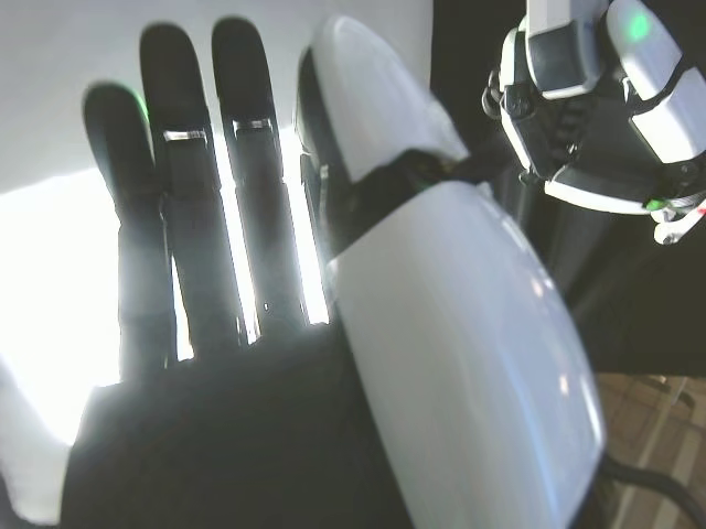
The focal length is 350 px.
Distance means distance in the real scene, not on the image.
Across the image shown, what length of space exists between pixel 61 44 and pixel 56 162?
0.079m

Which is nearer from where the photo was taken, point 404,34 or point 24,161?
point 24,161

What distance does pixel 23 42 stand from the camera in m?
0.198

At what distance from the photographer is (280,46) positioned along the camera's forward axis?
0.296 m

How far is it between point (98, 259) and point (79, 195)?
0.063 m

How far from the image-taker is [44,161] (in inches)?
9.38

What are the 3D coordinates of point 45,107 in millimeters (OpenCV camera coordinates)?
(-208, -118, 222)

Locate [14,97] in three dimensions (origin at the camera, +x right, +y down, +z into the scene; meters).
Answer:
(-0.218, -0.119, 0.209)

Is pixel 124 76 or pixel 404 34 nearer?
pixel 124 76

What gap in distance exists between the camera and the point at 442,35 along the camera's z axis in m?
0.416

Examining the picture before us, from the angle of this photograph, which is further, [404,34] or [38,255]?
[404,34]

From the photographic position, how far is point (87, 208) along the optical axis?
0.275 meters

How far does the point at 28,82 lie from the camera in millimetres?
209

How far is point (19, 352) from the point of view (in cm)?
30.7

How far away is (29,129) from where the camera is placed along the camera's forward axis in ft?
0.729

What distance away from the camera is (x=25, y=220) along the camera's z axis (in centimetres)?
25.1

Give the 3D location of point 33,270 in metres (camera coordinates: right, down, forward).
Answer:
(-0.264, -0.011, 0.274)

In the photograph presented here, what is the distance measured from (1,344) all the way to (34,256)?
9.7cm

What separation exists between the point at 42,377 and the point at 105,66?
1.000 feet

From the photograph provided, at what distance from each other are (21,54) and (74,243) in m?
0.139

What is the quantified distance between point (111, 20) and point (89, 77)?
4.0 cm
